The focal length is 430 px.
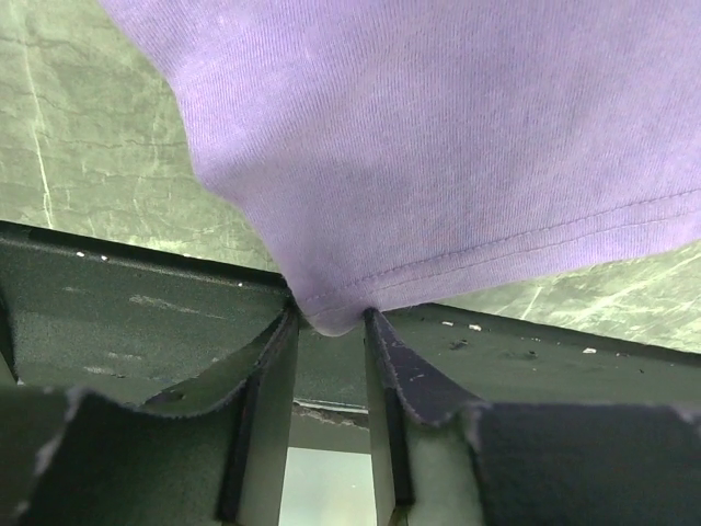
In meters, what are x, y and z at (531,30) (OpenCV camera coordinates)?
(0.036, -0.047, 0.084)

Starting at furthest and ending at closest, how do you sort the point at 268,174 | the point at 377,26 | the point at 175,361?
the point at 175,361, the point at 268,174, the point at 377,26

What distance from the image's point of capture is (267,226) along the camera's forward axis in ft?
0.378

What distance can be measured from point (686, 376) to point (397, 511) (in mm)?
185

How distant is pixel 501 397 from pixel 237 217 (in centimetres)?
14.4

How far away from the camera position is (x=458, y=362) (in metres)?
0.171

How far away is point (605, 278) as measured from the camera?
0.139 meters

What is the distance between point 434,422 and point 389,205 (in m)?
0.079

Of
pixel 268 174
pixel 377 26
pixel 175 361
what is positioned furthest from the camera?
pixel 175 361

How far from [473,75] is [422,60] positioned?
0.012 m

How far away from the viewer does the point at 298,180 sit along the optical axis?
107 mm

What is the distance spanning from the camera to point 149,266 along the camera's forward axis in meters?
0.131

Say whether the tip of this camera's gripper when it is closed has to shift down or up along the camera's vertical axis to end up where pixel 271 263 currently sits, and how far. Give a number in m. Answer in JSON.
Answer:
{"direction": "up", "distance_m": 0.018}

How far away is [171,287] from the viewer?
13.7cm

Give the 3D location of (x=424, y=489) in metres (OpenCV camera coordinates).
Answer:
(0.009, 0.026, 0.049)

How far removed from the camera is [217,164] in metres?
0.099

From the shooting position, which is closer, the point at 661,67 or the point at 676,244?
the point at 661,67

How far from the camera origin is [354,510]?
31.3cm

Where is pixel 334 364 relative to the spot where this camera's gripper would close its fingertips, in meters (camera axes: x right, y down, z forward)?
(0.000, 0.021, 0.019)

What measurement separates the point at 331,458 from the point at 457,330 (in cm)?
13.4

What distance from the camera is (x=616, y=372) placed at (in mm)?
181

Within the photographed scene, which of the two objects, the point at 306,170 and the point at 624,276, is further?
the point at 624,276

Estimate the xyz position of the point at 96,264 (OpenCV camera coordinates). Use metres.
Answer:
(-0.076, 0.000, 0.129)

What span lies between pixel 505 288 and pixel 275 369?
83 mm

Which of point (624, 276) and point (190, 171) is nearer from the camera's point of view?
point (190, 171)

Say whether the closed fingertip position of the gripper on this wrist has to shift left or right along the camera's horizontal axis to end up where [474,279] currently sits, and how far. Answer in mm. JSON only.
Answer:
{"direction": "right", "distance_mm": 45}

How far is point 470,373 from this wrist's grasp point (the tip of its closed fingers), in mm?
69
